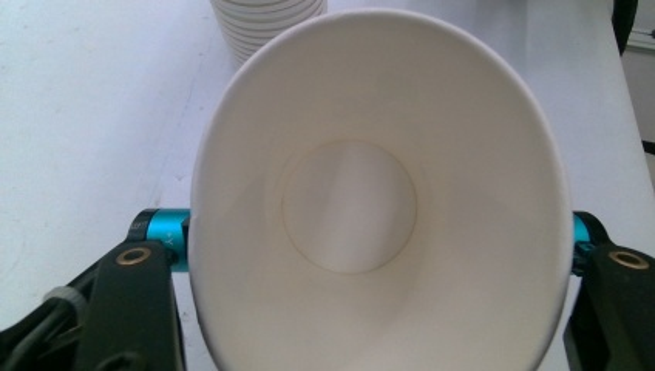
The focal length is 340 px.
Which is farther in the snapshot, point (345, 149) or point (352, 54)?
point (345, 149)

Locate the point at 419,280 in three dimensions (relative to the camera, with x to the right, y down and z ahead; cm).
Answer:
(2.8, 2.9, 10.1)

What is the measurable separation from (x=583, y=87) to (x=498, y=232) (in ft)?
0.71

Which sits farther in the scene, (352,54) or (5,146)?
(5,146)

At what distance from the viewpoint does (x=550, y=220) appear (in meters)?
0.07

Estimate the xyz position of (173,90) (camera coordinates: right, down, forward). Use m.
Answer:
(-0.108, -0.067, 0.235)

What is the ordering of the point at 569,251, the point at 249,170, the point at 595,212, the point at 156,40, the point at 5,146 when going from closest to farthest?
the point at 569,251, the point at 249,170, the point at 595,212, the point at 5,146, the point at 156,40

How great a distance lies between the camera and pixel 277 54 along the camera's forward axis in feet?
0.25

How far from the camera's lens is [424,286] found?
97 millimetres

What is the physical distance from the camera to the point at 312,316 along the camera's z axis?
95 millimetres

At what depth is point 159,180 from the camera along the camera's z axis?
206 millimetres

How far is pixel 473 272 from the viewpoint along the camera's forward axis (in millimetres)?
87

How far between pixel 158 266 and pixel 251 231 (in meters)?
0.03

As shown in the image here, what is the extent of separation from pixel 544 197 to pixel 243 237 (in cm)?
7.3

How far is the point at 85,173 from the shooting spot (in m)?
0.21

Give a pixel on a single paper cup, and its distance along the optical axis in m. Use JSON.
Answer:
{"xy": [371, 209], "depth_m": 0.120}

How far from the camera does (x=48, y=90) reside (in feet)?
0.77

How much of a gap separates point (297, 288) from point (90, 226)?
16.0 centimetres
